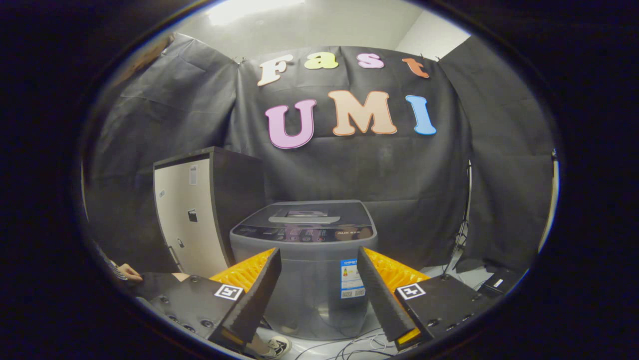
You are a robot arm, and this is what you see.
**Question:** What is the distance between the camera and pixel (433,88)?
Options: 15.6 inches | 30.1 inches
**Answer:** 30.1 inches

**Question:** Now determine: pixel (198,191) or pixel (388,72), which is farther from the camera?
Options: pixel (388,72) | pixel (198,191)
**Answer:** pixel (388,72)

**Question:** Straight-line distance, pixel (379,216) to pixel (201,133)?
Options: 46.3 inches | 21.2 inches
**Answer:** 46.3 inches

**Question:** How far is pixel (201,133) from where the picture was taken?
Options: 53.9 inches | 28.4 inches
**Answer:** 28.4 inches

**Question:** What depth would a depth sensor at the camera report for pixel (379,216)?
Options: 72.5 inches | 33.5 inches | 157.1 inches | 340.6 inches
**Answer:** 33.5 inches

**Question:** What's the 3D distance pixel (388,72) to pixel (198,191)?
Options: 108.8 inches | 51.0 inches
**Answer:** 51.0 inches

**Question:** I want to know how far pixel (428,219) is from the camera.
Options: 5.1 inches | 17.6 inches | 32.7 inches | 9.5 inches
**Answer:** 32.7 inches

